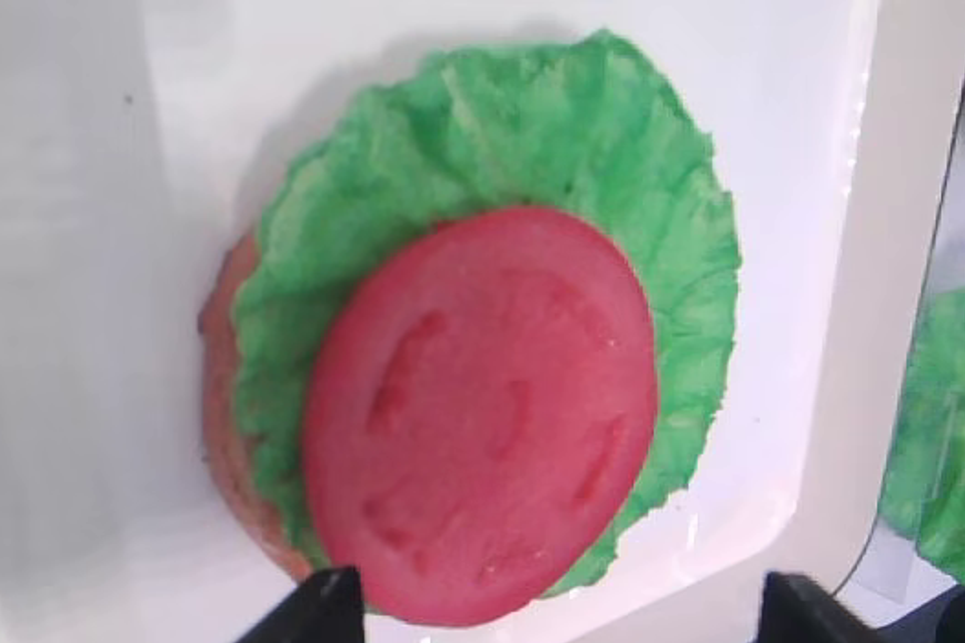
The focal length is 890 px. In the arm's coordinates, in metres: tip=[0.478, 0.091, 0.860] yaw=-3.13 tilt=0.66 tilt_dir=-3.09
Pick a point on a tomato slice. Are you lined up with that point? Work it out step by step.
Tomato slice: at (478, 416)
Where the gripper would land if lowered vertically: (388, 486)
Error right in the image ~ 0.019 m
Error up in the image ~ 0.009 m
Image right, in the arm's axes = (cos(yaw), sin(yaw)) = (cos(-3.13), sin(-3.13)) = (-1.000, -0.012)
Image up, in the arm's axes = (-sin(yaw), cos(yaw)) = (0.012, -1.000)
Move = error right * image right + error up * image up = 0.019 * (-1.000, -0.012) + 0.009 * (0.012, -1.000) = (-0.019, -0.009) m
New position = tip + move = (0.478, 0.091) + (-0.019, -0.009) = (0.459, 0.082) m
Distance to move = sqrt((-0.019)**2 + (-0.009)**2) = 0.021 m
Lined up (within 0.02 m)? 0.021 >= 0.02, so no
